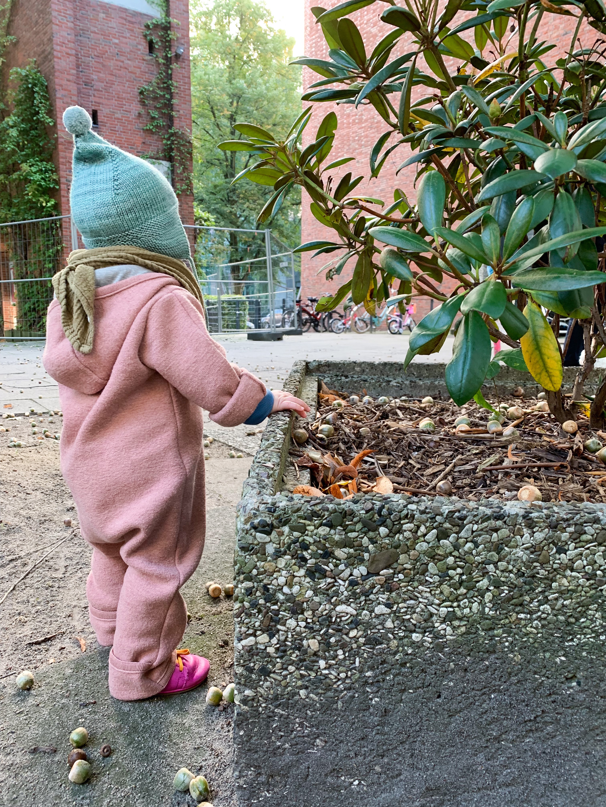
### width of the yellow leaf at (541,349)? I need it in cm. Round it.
5 cm

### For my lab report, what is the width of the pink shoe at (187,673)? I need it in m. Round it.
0.05 m

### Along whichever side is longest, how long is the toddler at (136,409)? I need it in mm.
890 mm

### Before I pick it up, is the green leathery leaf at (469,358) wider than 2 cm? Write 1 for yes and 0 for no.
1

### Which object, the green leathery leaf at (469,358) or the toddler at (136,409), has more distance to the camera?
the toddler

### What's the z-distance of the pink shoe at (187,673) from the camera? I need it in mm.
1212 mm

